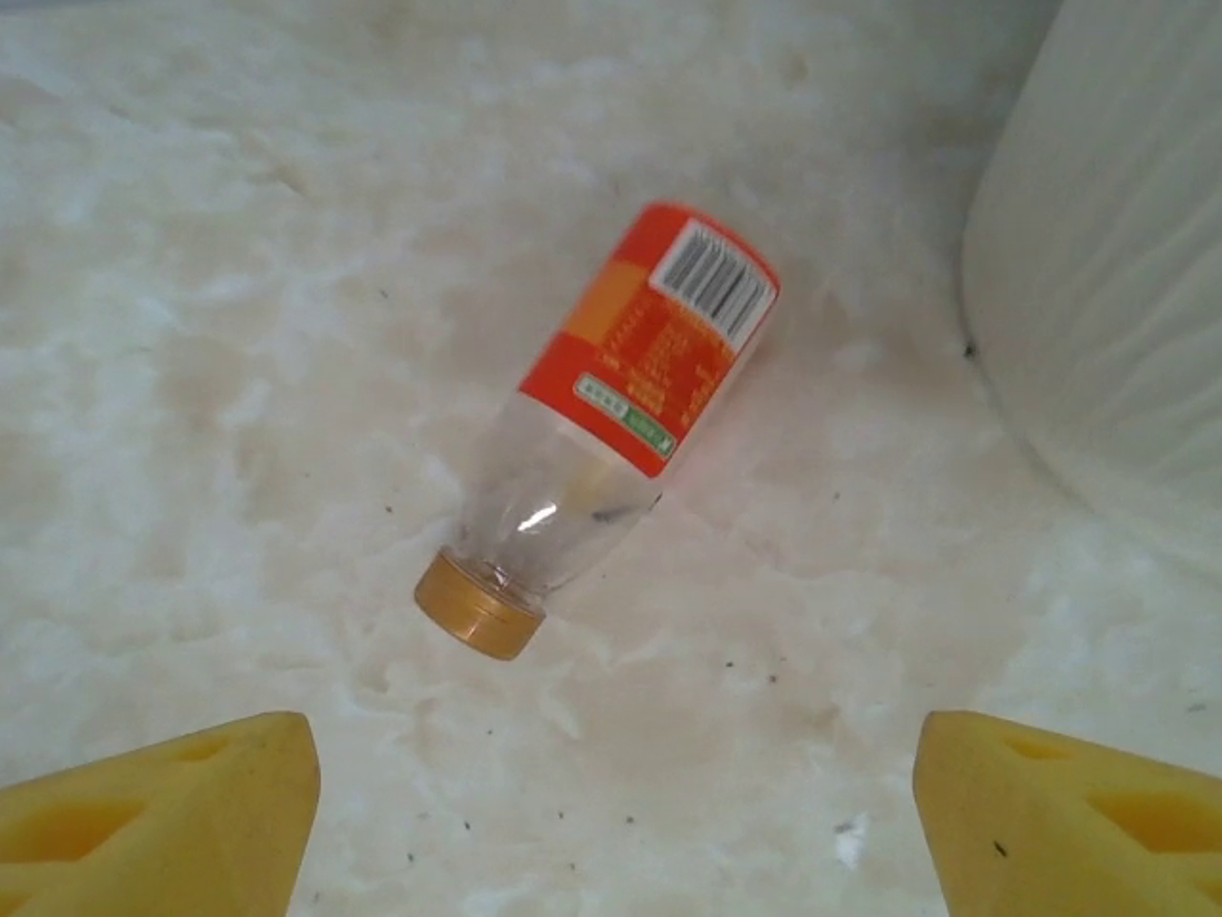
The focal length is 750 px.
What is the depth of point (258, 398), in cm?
29.9
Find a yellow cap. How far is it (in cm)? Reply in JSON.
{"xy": [472, 610], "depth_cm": 22.4}
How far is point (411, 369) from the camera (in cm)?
29.5
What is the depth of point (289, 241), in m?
0.318
